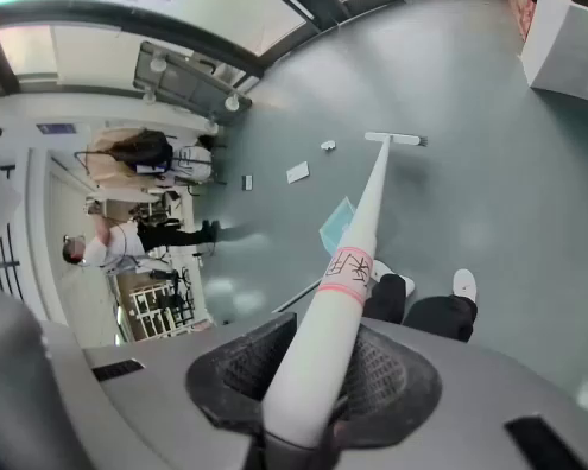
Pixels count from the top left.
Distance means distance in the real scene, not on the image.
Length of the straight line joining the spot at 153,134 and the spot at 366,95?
182.8 cm
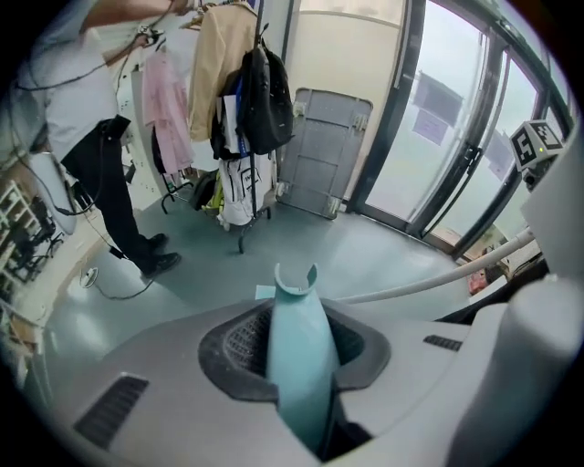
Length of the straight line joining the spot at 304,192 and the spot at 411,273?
133.2 cm
